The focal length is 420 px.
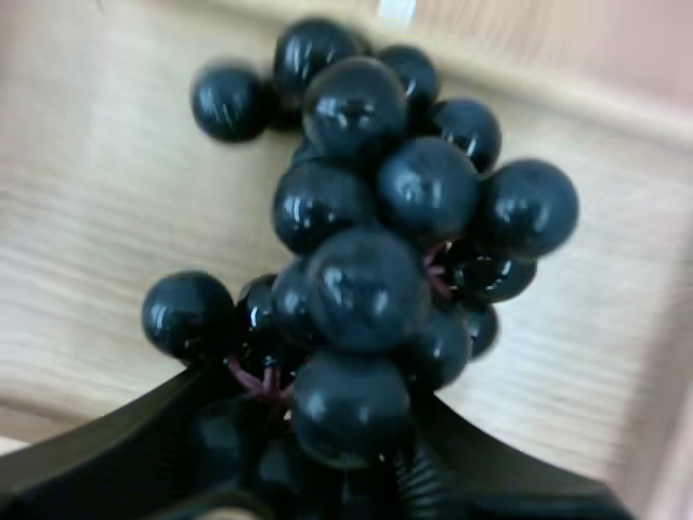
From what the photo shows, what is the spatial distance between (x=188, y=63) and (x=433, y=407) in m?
0.13

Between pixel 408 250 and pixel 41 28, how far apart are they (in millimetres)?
138

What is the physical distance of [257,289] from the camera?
0.12m

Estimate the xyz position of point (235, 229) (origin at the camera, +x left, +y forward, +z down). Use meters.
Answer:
(0.038, 0.139, -0.012)

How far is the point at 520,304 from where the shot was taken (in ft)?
0.47

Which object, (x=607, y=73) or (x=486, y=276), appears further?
(x=607, y=73)

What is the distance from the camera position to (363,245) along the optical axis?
0.281ft

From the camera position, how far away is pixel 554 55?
0.14 metres

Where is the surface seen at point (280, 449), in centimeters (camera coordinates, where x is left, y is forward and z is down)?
(1.6, 10.0, 4.4)

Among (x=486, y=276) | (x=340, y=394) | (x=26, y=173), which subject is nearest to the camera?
(x=340, y=394)

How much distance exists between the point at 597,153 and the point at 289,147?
3.99 inches

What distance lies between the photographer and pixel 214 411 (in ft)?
0.34

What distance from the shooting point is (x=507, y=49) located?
14.3cm

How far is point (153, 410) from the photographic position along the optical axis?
0.09 meters

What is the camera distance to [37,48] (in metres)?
0.13

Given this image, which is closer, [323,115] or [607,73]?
[323,115]

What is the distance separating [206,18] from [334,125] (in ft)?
0.24
